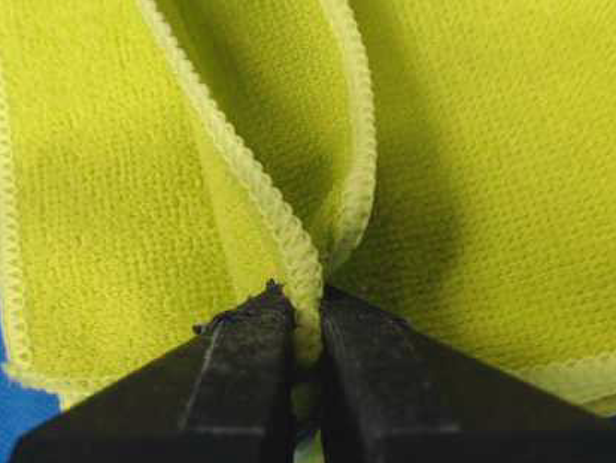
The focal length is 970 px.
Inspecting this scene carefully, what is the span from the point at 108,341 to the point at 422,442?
8.8cm

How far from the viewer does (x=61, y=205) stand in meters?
0.170

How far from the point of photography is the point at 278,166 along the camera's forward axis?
16.4 cm

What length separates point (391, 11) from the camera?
172 mm

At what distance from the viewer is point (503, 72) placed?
0.552 feet

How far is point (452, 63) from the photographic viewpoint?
0.169 m

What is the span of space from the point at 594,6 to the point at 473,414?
10.1 centimetres

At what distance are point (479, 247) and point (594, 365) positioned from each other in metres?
0.026

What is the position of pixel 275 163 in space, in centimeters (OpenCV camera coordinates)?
(-0.6, -1.1, 16.5)

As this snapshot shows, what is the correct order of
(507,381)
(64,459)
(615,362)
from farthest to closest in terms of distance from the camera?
(615,362) > (507,381) > (64,459)

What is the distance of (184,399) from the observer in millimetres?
98

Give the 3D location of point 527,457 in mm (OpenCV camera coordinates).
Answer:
(19, 19, 83)

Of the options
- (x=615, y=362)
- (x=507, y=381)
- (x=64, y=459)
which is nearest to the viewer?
(x=64, y=459)

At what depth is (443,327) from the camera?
0.507 ft

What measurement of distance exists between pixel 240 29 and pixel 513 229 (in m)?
0.059

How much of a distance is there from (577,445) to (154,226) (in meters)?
0.100

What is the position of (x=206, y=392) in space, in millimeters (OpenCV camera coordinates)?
(-11, 17, 101)

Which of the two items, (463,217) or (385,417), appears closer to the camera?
(385,417)

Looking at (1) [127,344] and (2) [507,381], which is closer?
(2) [507,381]

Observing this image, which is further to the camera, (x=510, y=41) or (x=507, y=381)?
(x=510, y=41)

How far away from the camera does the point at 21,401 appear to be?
0.202 metres

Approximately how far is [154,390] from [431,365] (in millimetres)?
31

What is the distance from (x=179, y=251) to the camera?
6.58 inches
